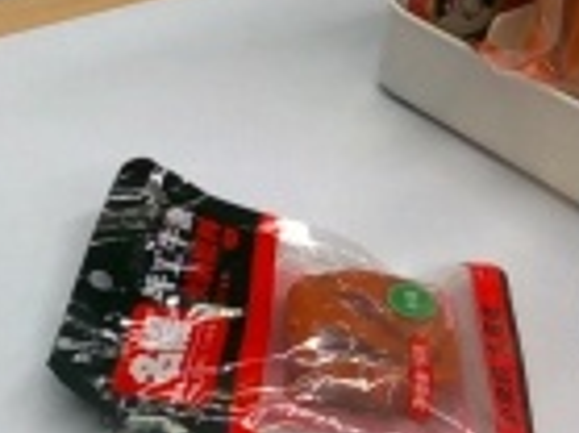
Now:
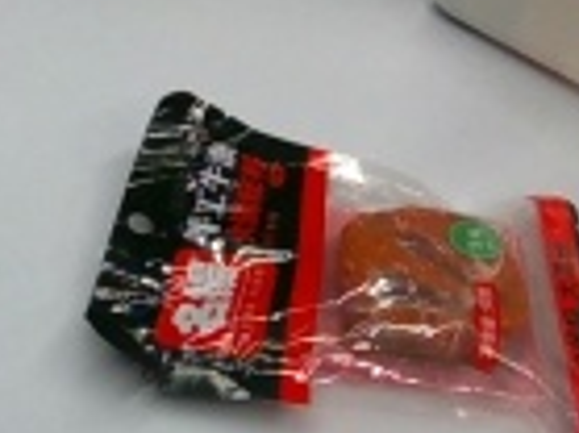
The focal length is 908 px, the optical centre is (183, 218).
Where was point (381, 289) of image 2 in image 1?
[323, 344]
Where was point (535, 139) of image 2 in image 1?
[471, 211]
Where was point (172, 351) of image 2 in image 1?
[128, 398]
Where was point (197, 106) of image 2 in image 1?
[157, 172]
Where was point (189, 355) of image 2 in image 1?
[144, 403]
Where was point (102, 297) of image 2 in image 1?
[63, 347]
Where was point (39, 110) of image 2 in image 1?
[8, 172]
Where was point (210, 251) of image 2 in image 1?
[166, 307]
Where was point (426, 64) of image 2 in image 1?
[372, 139]
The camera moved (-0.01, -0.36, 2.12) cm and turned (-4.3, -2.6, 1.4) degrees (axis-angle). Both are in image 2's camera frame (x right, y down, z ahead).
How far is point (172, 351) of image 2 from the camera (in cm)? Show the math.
Match in image 1: (128, 398)
Lens distortion: small
With the camera's turn undone = (128, 398) rotated by (4.3, 2.6, -1.4) degrees = (173, 329)
Parallax in y = 329 - 351 = -22 px
Pixels from centre = 329 - 218 = 111 px
Depth = (focal length * move down - pixels from centre * move ahead) / parallax = (908 * (-0.36) - 111 * 2.12) / (-22) = (-326.88 - 235.32) / (-22) = -562.2 / (-22) = 25.6 cm
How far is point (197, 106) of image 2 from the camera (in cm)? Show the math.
Match in image 1: (157, 172)
Lens distortion: small
With the camera's turn undone = (157, 172) rotated by (4.3, 2.6, -1.4) degrees = (196, 103)
Parallax in y = 103 - 106 = -3 px, too small to triangulate
Depth by eye ≈ 32.1 cm
